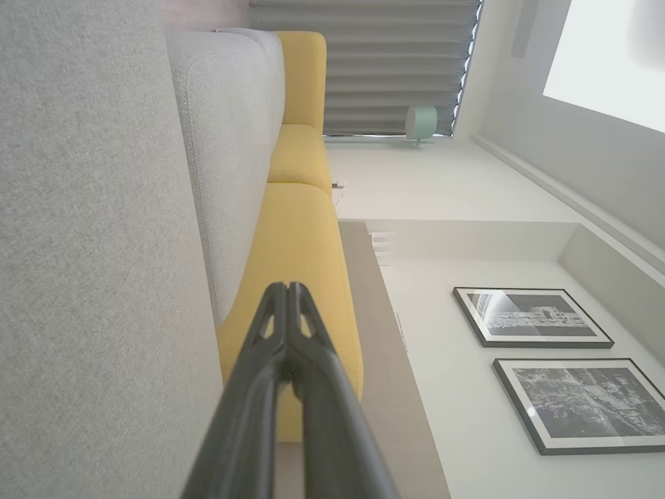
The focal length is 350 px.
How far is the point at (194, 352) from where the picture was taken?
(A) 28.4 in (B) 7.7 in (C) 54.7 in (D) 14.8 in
D
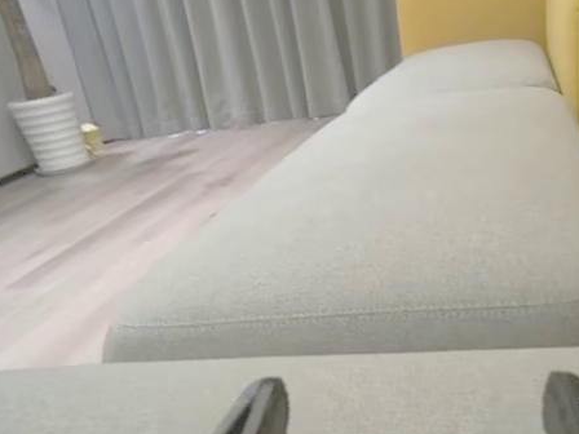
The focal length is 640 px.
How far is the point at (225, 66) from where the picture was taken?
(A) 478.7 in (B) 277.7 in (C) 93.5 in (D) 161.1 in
D
